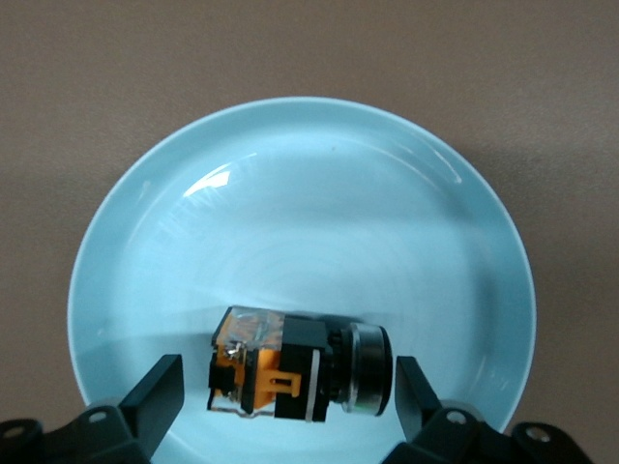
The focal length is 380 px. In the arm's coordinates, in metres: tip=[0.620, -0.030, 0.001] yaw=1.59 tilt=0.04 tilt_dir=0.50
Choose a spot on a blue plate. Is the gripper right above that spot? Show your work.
Blue plate: at (319, 205)
Spot straight below the gripper: (289, 377)
Gap right in the picture ≈ 0.014 m
Gap up in the picture ≈ 0.075 m
Picture right, in the arm's axes = (cos(yaw), sin(yaw)) = (cos(1.59), sin(1.59)) = (-0.019, 1.000)
Picture up, in the arm's axes = (-sin(yaw), cos(yaw)) = (-1.000, -0.019)
Move = gap right · picture right + gap up · picture up = 0.014 · (-0.019, 1.000) + 0.075 · (-1.000, -0.019) = (-0.075, 0.013) m
Target = tip + move = (0.620, -0.030) + (-0.075, 0.013) = (0.545, -0.017) m
Length of the move = √((-0.075)² + 0.013²) = 0.076 m
Lined up (within 0.02 m)? 0.076 ≥ 0.02, so no
